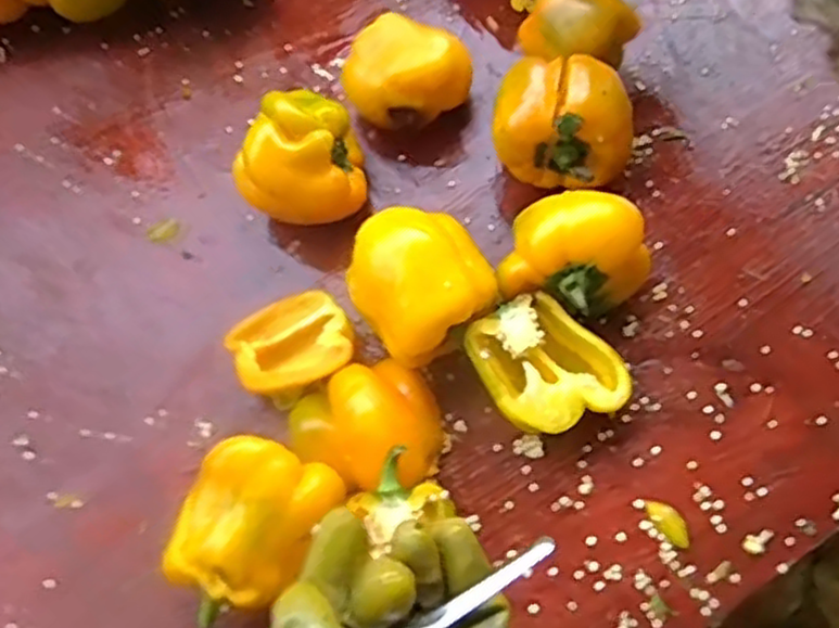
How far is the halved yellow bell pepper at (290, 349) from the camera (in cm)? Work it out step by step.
Opposite edges: (240, 383), (341, 307)
True span ≈ 7.4 cm
Apparent span = √((341 - 240)² + (383 - 307)²) = 126 px
Focal length ≈ 790 px
Distance = focal length × true span / apparent span = 790 × 7.4 / 126 = 46.4 cm
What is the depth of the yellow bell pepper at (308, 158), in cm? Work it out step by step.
Opposite edges: (299, 89), (299, 226)
True span ≈ 8.4 cm
Apparent span = 226 - 89 = 137 px
Distance = focal length × true span / apparent span = 790 × 8.4 / 137 = 48.4 cm
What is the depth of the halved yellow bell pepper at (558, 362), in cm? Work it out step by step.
Opposite edges: (508, 301), (577, 424)
True span ≈ 7.9 cm
Apparent span = √((577 - 508)² + (424 - 301)²) = 141 px
Distance = focal length × true span / apparent span = 790 × 7.9 / 141 = 44.3 cm
